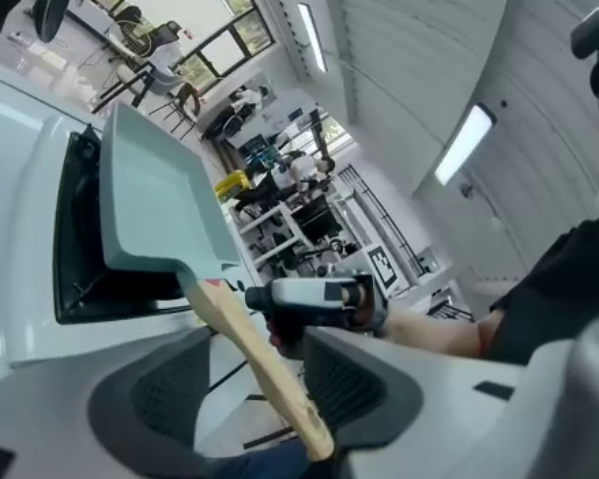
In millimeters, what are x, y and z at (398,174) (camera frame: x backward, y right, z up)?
(-3672, 1862, 1175)

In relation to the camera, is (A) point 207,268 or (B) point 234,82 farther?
(B) point 234,82

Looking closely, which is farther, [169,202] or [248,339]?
[169,202]

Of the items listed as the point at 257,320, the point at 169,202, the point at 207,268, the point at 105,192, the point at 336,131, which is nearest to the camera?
the point at 105,192

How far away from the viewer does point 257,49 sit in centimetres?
335.5

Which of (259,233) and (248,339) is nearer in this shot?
(248,339)

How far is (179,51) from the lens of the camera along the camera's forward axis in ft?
6.967

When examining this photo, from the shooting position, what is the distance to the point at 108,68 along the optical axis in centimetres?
136.9

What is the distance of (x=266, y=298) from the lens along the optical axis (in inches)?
7.64

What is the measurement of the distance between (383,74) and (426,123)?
87.0 cm

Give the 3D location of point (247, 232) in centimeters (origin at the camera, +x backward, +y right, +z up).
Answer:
(-300.8, -78.2, 11.2)

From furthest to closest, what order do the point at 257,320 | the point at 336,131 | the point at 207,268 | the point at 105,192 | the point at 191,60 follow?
the point at 336,131 → the point at 191,60 → the point at 257,320 → the point at 207,268 → the point at 105,192

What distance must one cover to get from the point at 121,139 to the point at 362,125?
456.8 centimetres

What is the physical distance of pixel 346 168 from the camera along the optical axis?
5.035 m

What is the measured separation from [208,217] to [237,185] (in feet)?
0.916

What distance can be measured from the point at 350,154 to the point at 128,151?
5496 millimetres

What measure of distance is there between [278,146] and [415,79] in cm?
374.9

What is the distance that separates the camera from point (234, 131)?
338.5 centimetres

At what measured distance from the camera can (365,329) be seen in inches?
8.92

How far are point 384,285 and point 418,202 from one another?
12.967ft

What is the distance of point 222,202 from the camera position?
1.764 feet

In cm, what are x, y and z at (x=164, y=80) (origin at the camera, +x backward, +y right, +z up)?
(-124.3, -110.5, 139.6)

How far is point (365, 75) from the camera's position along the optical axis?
2.583 meters
